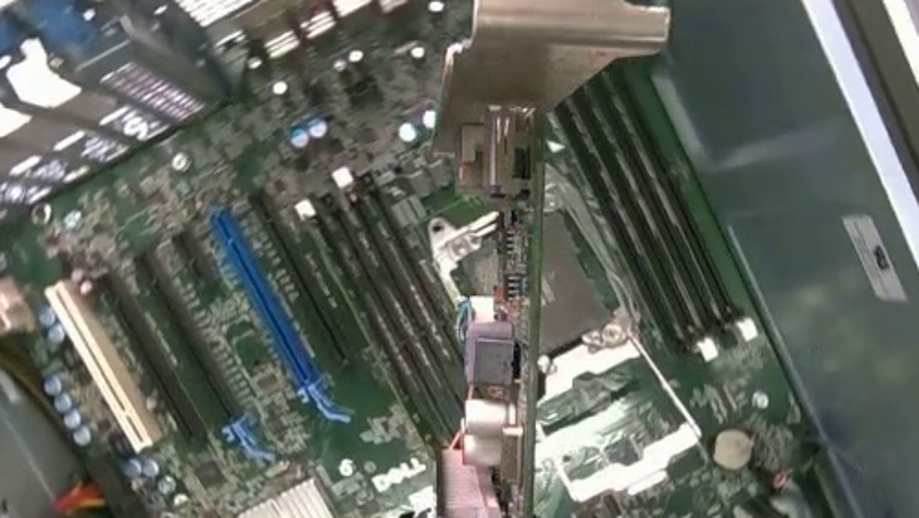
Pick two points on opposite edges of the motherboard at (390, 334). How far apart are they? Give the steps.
True size ≈ 30.6 cm
Endpoints: (122, 477), (690, 174)
Size in the image = sqrt((690 - 122)^2 + (477 - 174)^2) = 644 px
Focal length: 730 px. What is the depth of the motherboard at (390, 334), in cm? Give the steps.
Distance = focal length * true size / size in the image = 730 * 30.6 / 644 = 34.7 cm
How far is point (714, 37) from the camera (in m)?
0.263
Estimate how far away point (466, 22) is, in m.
0.331
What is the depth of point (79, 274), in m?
0.331
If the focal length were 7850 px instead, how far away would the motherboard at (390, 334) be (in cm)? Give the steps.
Distance = focal length * true size / size in the image = 7850 * 30.6 / 644 = 373.0 cm
